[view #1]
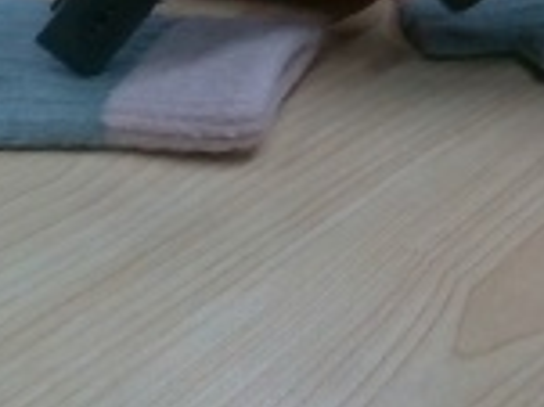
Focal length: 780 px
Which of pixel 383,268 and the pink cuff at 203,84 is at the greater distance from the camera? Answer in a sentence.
Of the pair pixel 383,268 and the pink cuff at 203,84, the one farther out is the pink cuff at 203,84.

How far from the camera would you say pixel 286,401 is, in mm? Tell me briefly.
Pixel 286,401 sits 165 mm from the camera.

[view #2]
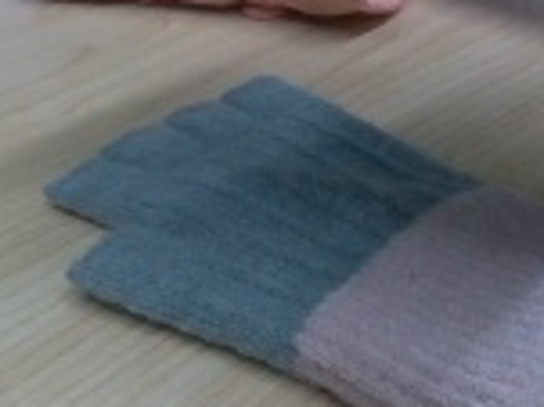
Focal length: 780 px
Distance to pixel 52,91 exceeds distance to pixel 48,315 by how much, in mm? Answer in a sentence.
The front-to-back separation from pixel 48,315 back to pixel 52,91 is 109 mm.

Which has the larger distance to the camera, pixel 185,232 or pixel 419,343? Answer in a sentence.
In terms of distance to the camera, between pixel 185,232 and pixel 419,343 the larger belongs to pixel 185,232.

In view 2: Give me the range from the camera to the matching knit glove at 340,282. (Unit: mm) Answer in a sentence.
Relative to the camera, the matching knit glove at 340,282 sits at a depth of 185 mm.

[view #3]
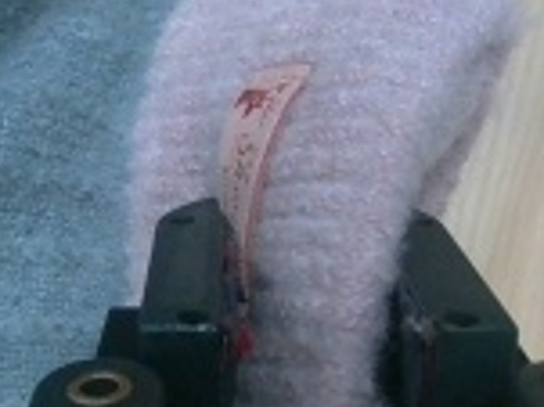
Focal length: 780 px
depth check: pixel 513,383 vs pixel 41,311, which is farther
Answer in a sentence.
In this photo, of pixel 513,383 and pixel 41,311, the more distant one is pixel 41,311.

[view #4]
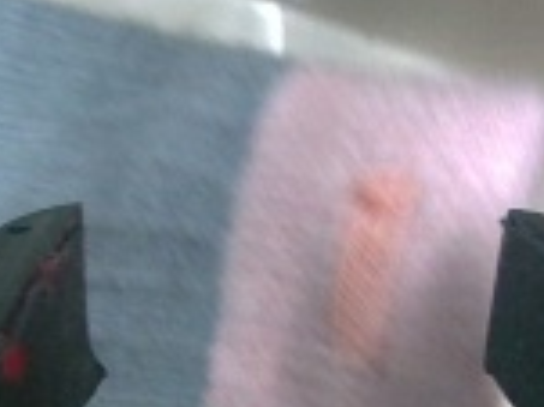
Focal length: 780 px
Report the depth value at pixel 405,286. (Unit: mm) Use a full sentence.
The distance between the camera and pixel 405,286 comes out to 149 mm.

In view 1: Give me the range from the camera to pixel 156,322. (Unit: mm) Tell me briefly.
In camera coordinates, pixel 156,322 has a depth of 184 mm.

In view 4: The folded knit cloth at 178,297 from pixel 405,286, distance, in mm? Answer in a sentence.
The folded knit cloth at 178,297 and pixel 405,286 sit about 45 mm from each other.

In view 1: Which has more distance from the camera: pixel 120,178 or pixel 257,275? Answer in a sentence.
Depth comparison of pixel 257,275 and pixel 120,178: the farther is pixel 120,178.

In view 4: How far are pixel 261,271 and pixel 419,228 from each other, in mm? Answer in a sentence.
The real-world distance between pixel 261,271 and pixel 419,228 is approximately 32 mm.

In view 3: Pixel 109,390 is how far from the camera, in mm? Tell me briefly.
The image puts pixel 109,390 at a depth of 66 mm.

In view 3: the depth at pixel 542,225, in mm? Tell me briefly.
The distance between the lens and pixel 542,225 is 251 mm.

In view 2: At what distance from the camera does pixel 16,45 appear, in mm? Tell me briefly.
The depth at pixel 16,45 is 347 mm.

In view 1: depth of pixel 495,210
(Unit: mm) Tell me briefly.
The distance from the camera to pixel 495,210 is 224 mm.

